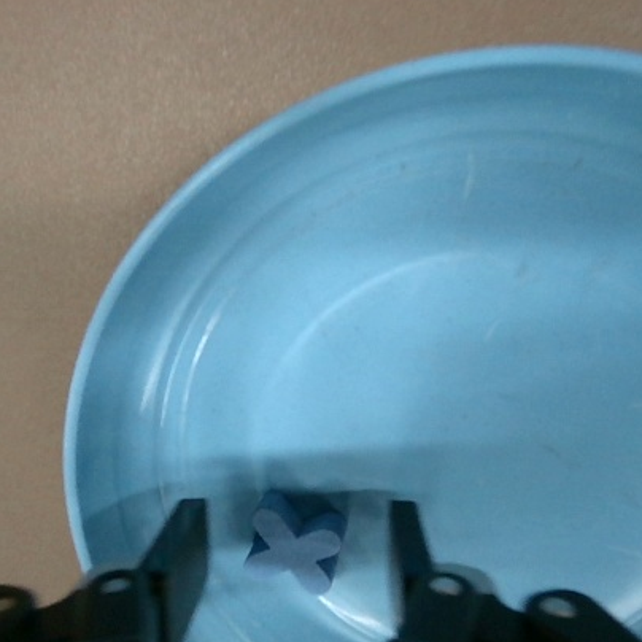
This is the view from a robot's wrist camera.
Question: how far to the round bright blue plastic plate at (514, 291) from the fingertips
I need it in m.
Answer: 0.089 metres.

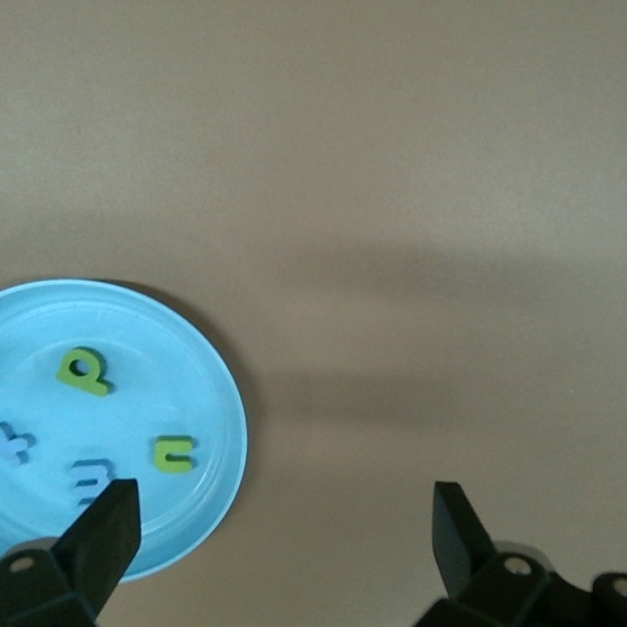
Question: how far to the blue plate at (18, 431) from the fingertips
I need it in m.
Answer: 0.239 metres.

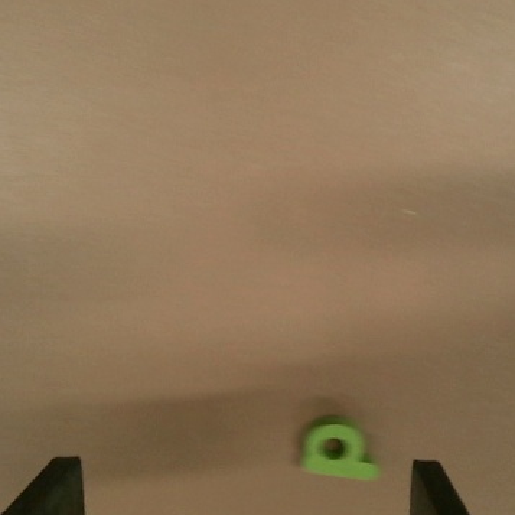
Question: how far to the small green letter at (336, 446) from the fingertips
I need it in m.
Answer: 0.088 metres.

